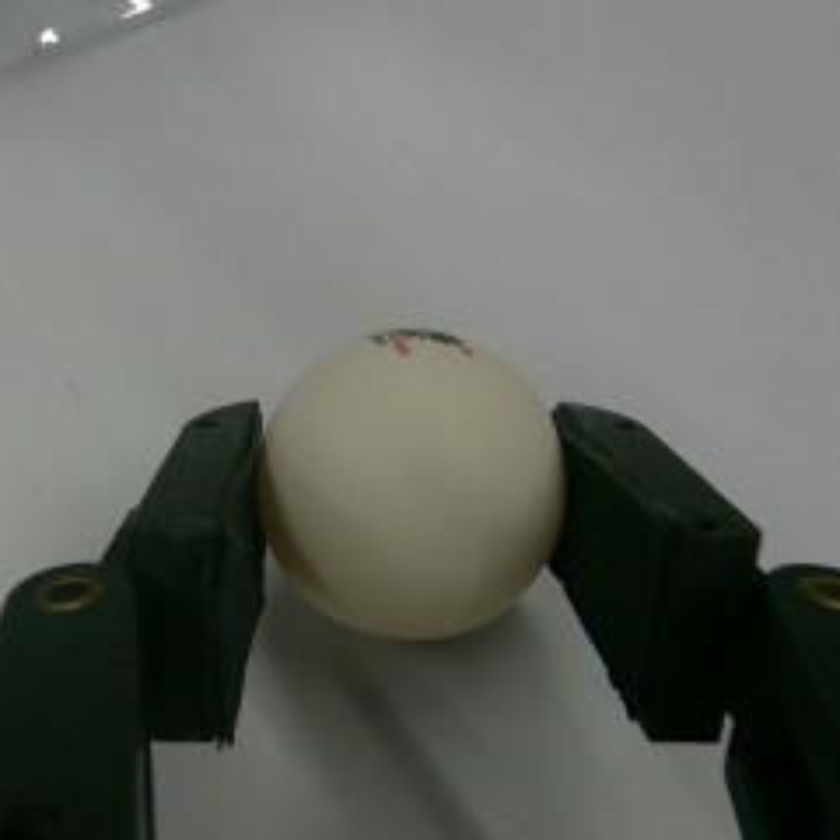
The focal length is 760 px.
- Determine the physical width of the small white ball. A rough figure will do.
- 33 millimeters
- Depth reading at the small white ball? A rough figure will do.
- 72 millimeters
